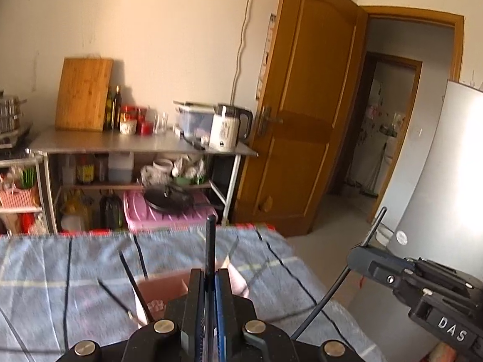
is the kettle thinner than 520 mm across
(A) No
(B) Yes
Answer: B
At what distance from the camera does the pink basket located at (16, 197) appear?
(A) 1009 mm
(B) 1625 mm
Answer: A
